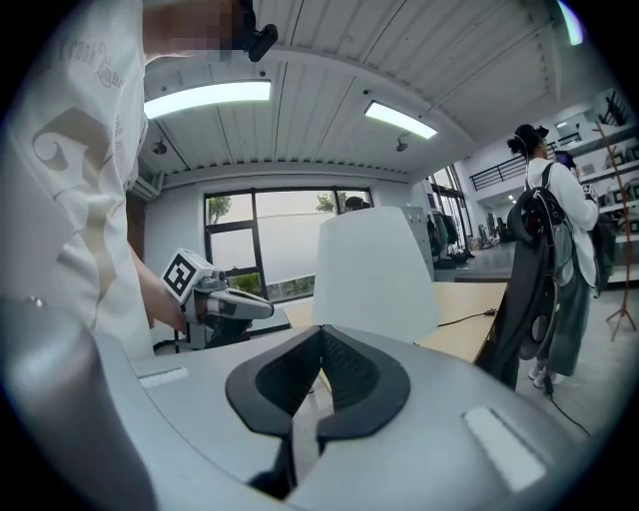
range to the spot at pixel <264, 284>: 2.63 m
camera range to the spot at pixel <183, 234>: 2.02 m
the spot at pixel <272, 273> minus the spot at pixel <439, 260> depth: -0.52 m
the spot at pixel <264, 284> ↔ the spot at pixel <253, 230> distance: 1.04 m
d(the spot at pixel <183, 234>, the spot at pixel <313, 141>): 2.66 m
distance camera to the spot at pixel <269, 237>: 2.74 m
